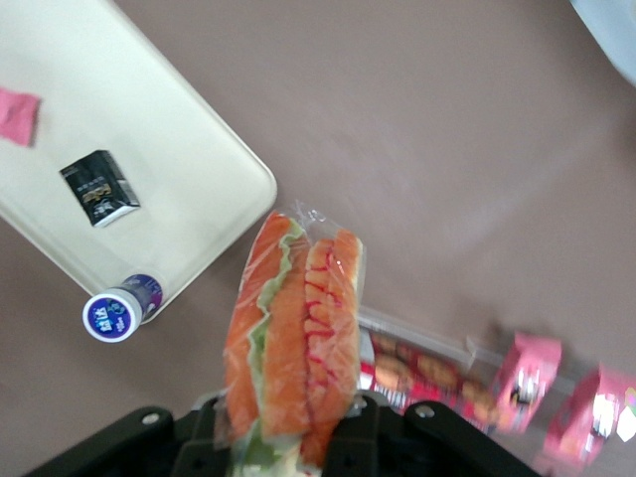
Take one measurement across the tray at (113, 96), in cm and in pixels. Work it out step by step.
Real span ≈ 27.2 cm
Edge pixels: (9, 222), (173, 68)
Span in the image = √((173 − 9)² + (222 − 68)²) = 225 px
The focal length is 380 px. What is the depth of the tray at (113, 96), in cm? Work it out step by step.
Depth = focal length × real span ÷ span in the image = 380 × 27.2 ÷ 225 = 45.9 cm
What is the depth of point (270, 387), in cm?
9.9
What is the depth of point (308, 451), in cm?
8.9
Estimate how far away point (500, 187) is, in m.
0.47
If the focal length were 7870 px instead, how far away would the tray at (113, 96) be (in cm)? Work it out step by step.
Depth = focal length × real span ÷ span in the image = 7870 × 27.2 ÷ 225 = 951.4 cm
